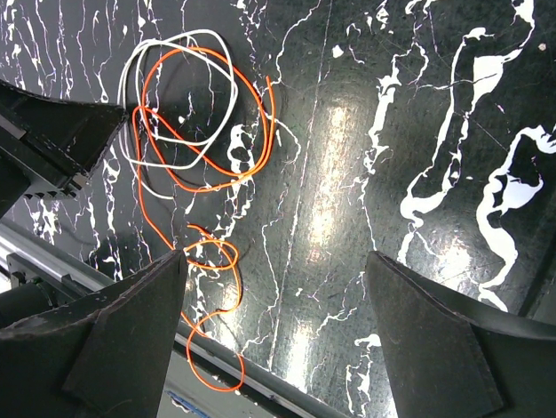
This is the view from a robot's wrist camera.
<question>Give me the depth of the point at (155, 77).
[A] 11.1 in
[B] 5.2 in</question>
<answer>A</answer>
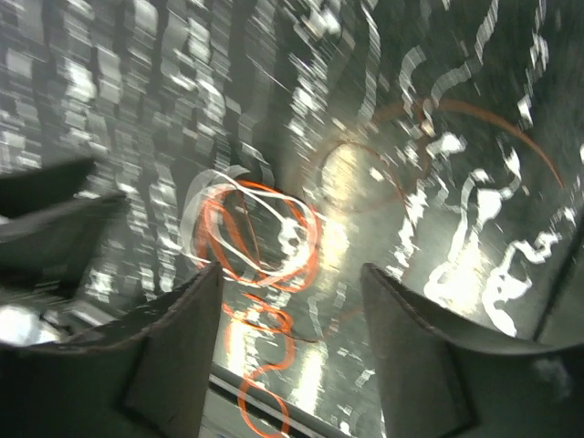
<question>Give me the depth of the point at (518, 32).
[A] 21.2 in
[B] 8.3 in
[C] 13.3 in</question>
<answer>B</answer>
